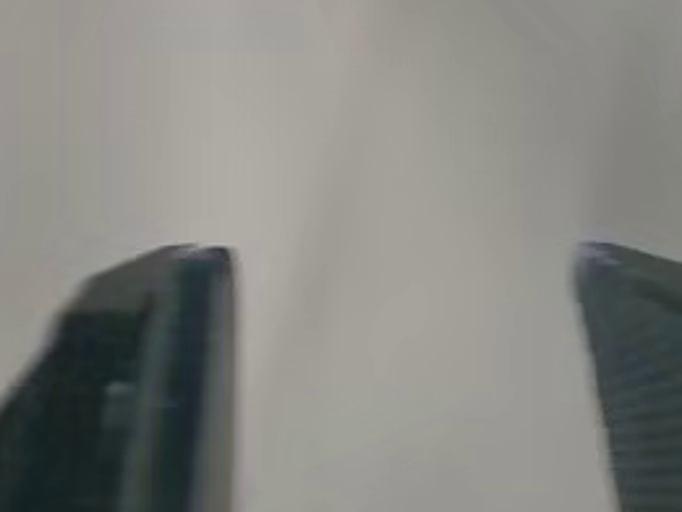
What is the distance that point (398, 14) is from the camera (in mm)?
208

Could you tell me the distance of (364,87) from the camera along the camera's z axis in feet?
0.662

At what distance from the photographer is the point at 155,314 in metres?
0.075

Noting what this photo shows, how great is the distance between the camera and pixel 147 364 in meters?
0.070

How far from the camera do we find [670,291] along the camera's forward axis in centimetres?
8.3

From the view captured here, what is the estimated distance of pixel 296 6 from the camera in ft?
0.673

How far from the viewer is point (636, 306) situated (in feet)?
0.284

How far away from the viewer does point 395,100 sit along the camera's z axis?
202 millimetres
